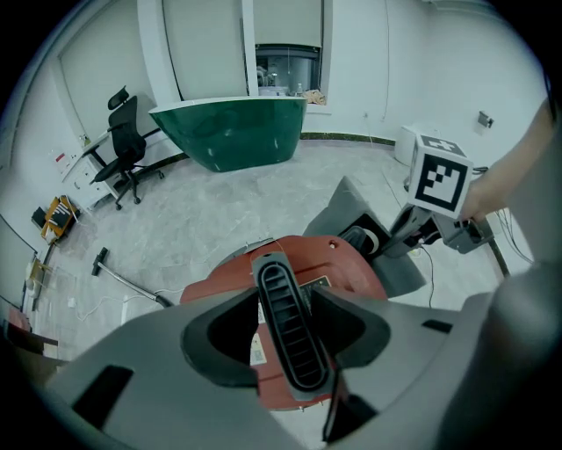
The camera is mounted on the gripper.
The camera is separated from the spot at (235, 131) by 0.79 m.
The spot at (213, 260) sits 0.61 m from the camera.
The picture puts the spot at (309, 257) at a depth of 0.15 m.
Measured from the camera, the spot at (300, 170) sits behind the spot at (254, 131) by 0.23 m.
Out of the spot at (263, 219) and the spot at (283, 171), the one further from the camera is the spot at (283, 171).
